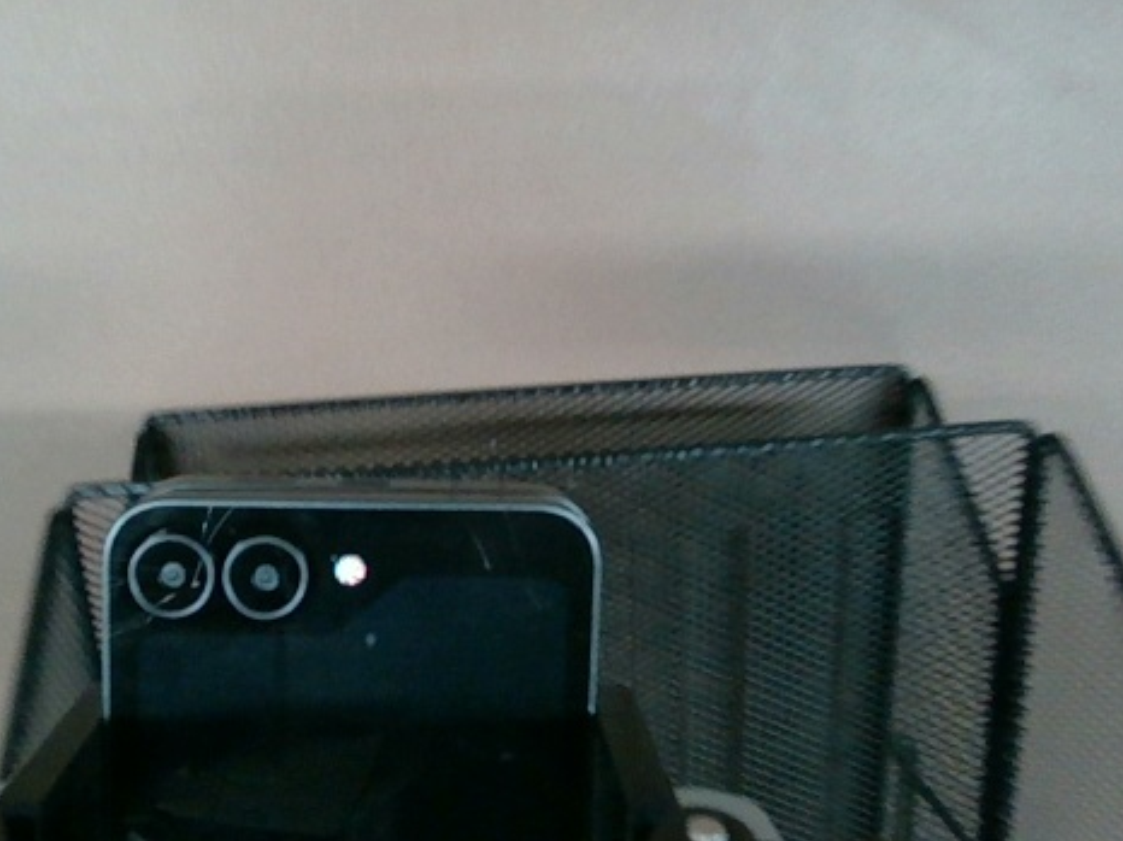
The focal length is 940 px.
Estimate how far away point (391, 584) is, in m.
0.138
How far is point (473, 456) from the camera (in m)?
0.293
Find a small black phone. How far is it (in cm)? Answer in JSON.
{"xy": [353, 668], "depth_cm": 13.9}
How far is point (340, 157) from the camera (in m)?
0.274
